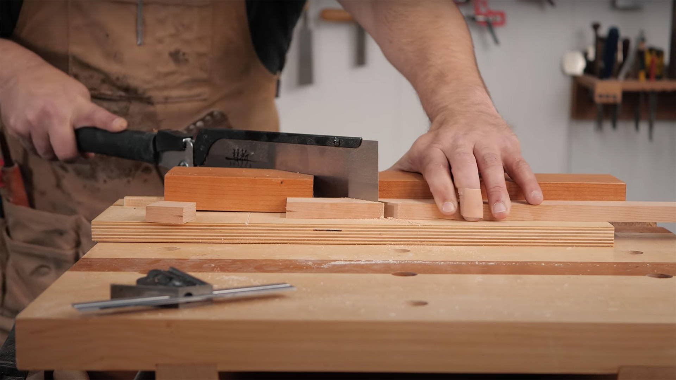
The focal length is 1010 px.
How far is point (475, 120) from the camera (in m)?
0.921
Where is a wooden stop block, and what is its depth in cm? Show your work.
Position in the image: (236, 188)
Endpoints: (164, 185), (312, 189)
Size in the image = sqrt((312 - 164)^2 + (189 - 185)^2) = 148 px
True size: about 12.5 cm
Depth = focal length * true size / size in the image = 1010 * 12.5 / 148 = 85.3 cm
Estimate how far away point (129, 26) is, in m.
1.153
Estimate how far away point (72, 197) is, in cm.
118.2
